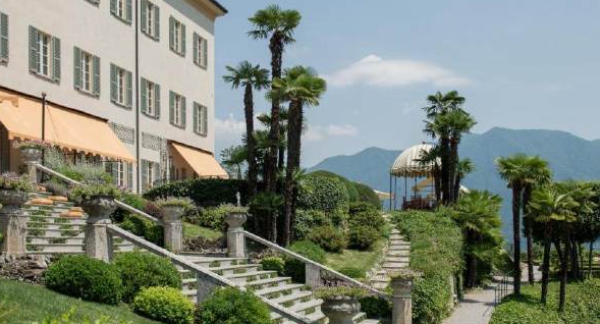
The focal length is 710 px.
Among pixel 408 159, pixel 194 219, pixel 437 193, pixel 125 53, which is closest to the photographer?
pixel 194 219

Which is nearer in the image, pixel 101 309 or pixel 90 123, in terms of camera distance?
pixel 101 309

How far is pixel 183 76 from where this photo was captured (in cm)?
3734

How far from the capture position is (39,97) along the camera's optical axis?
82.0 ft

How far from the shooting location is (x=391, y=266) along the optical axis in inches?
1048

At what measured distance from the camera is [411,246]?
29128mm

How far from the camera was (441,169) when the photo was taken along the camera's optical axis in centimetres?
4084

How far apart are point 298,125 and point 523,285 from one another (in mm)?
17442

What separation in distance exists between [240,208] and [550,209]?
56.1 ft

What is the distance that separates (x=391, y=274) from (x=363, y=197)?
67.2ft

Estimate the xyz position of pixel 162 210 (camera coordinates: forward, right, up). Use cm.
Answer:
(1998, -387, -136)

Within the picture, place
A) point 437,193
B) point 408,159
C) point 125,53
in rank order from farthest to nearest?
point 408,159
point 437,193
point 125,53

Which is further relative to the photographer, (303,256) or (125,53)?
(125,53)

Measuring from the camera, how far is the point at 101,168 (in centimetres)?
2566

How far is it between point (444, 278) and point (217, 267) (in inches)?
371

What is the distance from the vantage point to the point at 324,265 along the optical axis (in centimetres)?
2302

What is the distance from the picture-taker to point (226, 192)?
30.0m

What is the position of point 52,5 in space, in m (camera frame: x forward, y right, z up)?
(25.83, -9.02, 5.70)

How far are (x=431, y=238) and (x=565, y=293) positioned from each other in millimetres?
10534

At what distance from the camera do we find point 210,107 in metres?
41.0

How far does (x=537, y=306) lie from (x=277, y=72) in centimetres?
1536

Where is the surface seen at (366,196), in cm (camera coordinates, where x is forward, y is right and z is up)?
(4355, 402, -208)

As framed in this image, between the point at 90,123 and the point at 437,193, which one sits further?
the point at 437,193
